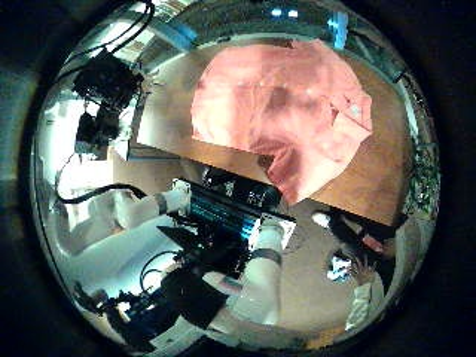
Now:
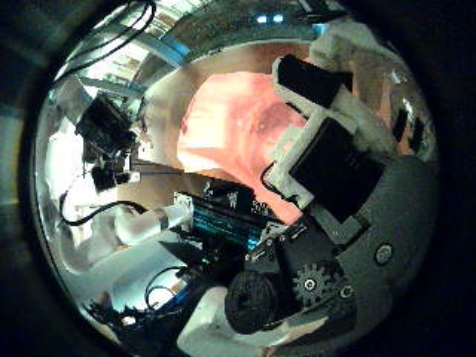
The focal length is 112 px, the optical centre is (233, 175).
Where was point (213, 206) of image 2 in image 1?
[211, 193]
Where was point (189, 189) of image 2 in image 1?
[188, 176]
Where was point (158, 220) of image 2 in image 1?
[156, 205]
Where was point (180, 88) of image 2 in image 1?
[186, 73]
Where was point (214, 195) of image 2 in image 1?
[213, 183]
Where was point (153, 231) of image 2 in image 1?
[151, 215]
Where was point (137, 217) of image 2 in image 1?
[136, 202]
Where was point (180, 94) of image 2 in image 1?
[185, 79]
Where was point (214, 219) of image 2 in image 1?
[211, 206]
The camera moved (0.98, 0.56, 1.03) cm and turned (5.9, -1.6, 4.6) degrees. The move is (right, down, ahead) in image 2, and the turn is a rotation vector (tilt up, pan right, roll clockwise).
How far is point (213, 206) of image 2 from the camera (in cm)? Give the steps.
Match in image 1: (211, 193)
Lens distortion: small
Without the rotation = (211, 193) rotated by (-5.9, 1.6, -4.6) degrees = (216, 207)
Disparity in x = 216 - 213 = 3 px, too small to triangulate
Estimated depth ~ 45.5 cm
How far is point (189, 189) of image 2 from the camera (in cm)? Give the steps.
Match in image 1: (188, 176)
Lens distortion: small
Without the rotation = (188, 176) rotated by (-5.9, 1.6, -4.6) degrees = (192, 191)
Disparity in x = 192 - 189 = 3 px, too small to triangulate
Estimated depth ~ 146.4 cm
